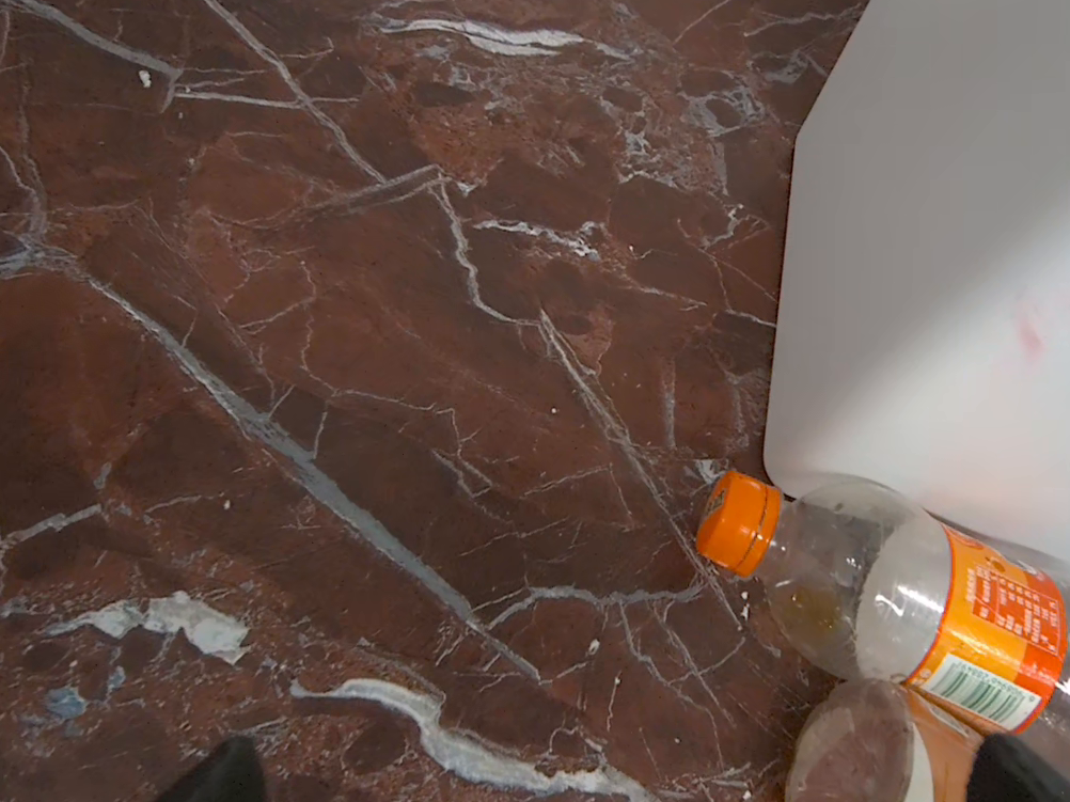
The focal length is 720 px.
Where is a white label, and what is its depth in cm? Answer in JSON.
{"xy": [966, 686], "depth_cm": 22.6}
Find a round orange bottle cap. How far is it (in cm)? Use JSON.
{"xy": [739, 525], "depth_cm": 23.5}
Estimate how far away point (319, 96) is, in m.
0.320
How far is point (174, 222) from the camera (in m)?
0.279
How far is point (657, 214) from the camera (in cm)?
33.7
